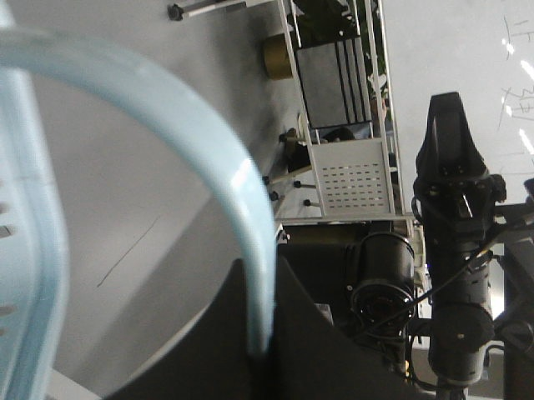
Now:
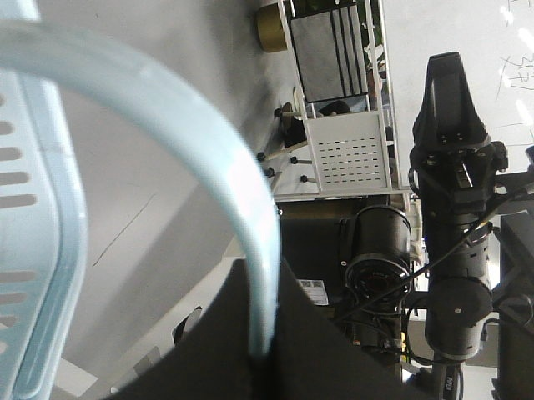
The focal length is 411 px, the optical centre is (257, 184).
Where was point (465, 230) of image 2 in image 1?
[467, 257]
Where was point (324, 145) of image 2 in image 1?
[327, 170]
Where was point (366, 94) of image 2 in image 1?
[370, 122]
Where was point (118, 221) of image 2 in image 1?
[124, 242]
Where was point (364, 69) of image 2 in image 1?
[367, 98]
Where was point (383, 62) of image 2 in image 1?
[386, 91]
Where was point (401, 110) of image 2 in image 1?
[404, 137]
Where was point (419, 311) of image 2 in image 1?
[422, 338]
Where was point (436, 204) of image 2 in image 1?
[439, 230]
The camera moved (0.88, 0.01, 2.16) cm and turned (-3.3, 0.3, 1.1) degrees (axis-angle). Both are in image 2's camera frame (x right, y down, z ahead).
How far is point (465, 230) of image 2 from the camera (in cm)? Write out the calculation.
In image 1: (467, 257)
Lens distortion: small
Without the rotation = (467, 257) rotated by (3.3, -0.3, -1.1) degrees = (464, 229)
Parallax in x = 464 − 465 = -1 px, too small to triangulate
Depth by eye ≈ 37.2 cm
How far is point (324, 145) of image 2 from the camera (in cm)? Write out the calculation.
In image 1: (327, 170)
Lens distortion: small
Without the rotation = (327, 170) rotated by (3.3, -0.3, -1.1) degrees = (325, 145)
Parallax in x = 325 − 324 = 1 px, too small to triangulate
Depth by eye ≈ 220.8 cm
